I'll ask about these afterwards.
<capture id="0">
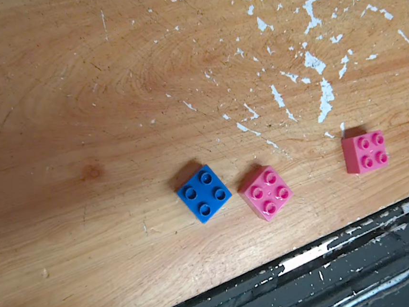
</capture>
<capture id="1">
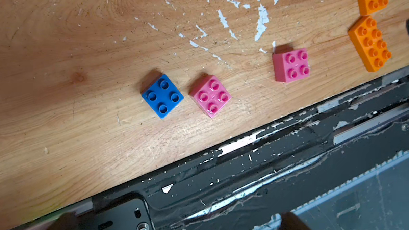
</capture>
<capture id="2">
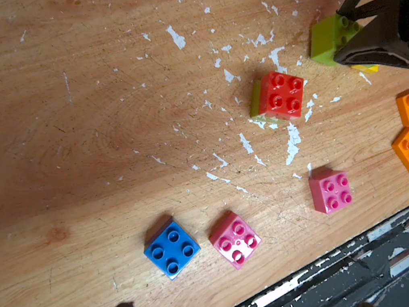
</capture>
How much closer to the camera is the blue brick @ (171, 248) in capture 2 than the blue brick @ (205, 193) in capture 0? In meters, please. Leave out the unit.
0.040
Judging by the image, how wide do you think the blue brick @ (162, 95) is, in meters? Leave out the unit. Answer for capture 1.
0.031
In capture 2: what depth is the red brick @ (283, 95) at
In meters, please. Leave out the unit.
0.224
